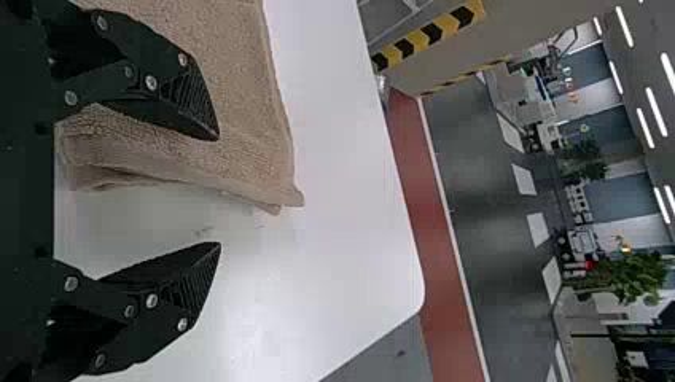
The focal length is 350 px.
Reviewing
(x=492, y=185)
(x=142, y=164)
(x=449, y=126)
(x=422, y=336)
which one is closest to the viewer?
(x=142, y=164)

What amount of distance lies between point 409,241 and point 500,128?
21.548 ft

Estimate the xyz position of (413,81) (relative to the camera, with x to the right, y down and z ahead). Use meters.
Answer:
(0.540, -0.826, 2.649)

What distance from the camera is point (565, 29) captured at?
227.5cm

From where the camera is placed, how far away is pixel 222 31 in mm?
300

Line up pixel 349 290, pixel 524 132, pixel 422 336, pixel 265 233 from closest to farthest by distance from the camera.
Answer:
pixel 265 233
pixel 349 290
pixel 422 336
pixel 524 132

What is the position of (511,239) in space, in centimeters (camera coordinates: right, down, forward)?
(231.1, 68.5, 470.4)

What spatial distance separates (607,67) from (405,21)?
1227.6 centimetres

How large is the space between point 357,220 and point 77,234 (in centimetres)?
26.5

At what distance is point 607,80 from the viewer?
11.138 metres

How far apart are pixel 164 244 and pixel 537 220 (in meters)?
7.670

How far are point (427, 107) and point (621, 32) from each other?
30.158 ft

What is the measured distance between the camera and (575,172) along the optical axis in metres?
12.456

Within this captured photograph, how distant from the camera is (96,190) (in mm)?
195

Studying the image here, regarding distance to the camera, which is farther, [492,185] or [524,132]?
[524,132]

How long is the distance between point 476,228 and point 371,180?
11.158ft

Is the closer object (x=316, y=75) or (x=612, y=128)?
(x=316, y=75)

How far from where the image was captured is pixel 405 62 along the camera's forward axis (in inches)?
91.69

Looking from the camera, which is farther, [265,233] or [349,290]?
[349,290]

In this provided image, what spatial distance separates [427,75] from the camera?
102.00 inches

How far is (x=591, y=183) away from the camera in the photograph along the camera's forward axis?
40.043ft

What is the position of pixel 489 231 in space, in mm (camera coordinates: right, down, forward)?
(1653, 475, 3882)

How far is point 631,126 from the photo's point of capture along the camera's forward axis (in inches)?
457.96
